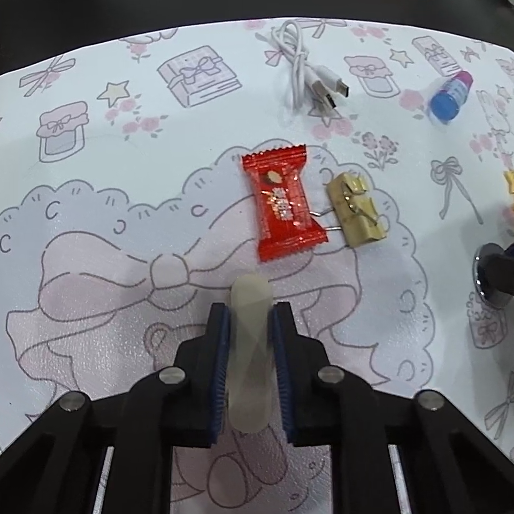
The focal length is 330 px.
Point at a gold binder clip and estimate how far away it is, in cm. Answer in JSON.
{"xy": [355, 210], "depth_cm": 13.5}
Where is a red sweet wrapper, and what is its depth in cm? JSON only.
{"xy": [282, 207], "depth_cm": 13.1}
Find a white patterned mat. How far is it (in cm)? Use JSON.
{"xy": [188, 130], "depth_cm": 15.3}
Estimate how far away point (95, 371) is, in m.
0.11
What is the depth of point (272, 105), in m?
0.16
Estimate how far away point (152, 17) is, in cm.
18.0
